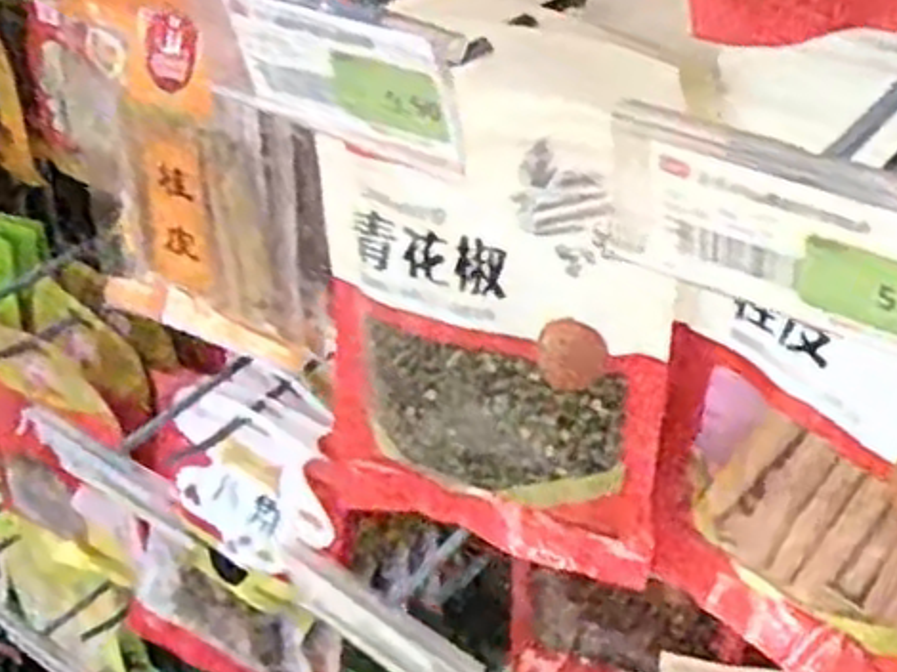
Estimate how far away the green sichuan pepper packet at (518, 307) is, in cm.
46.5
